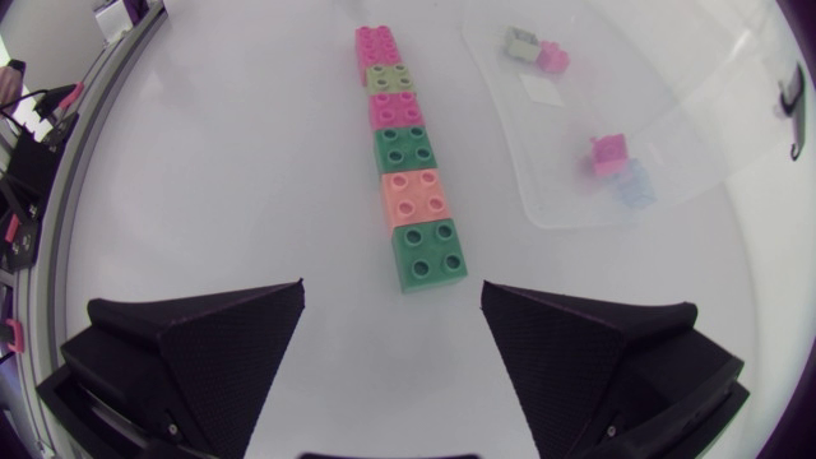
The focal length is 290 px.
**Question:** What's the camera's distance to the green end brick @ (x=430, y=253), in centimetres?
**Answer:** 14.1 cm or so.

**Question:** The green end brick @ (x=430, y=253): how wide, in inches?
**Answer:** 1.3 in or so.

